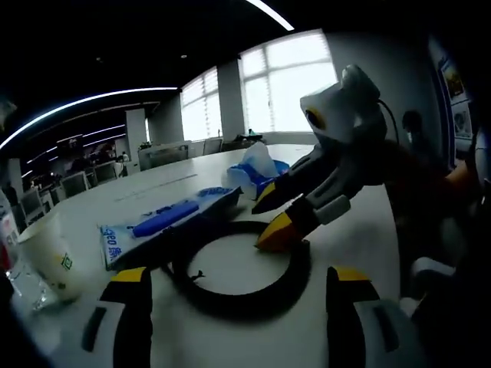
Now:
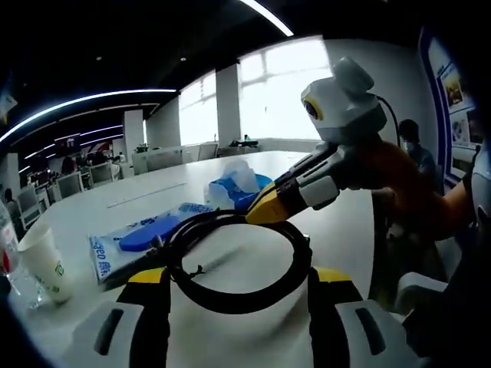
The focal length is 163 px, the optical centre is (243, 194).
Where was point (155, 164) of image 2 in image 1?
[159, 161]
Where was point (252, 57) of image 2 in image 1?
[253, 52]
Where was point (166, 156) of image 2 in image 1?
[170, 153]
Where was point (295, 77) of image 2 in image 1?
[297, 70]
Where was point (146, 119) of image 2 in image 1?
[149, 118]
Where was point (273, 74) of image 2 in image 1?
[275, 69]
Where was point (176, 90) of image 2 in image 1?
[178, 88]
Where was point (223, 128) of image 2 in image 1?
[227, 123]
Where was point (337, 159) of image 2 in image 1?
moved
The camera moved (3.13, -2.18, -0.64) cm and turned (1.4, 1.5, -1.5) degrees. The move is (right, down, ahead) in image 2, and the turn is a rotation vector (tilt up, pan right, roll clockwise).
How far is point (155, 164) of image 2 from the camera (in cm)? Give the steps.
Same point in image 1: (159, 161)
Lens distortion: too large to triangulate
Depth: about 113.1 cm
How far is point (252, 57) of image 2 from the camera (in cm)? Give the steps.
Same point in image 1: (253, 52)
Lens distortion: too large to triangulate
Depth: about 233.4 cm
